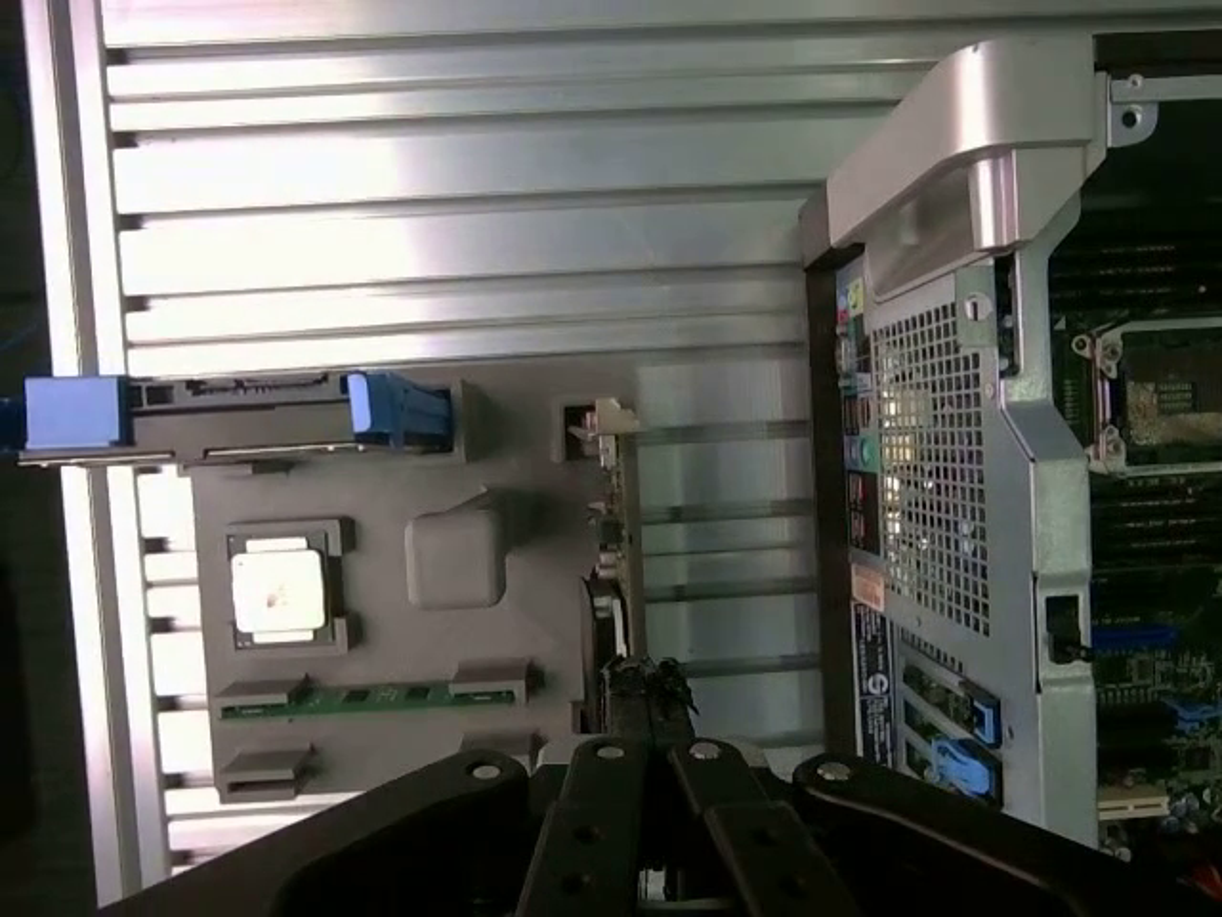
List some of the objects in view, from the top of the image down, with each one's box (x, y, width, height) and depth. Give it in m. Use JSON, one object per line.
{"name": "silver computer case", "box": [802, 34, 349, 810], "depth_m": 0.250}
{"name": "green RAM stick", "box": [221, 682, 293, 38], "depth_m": 0.354}

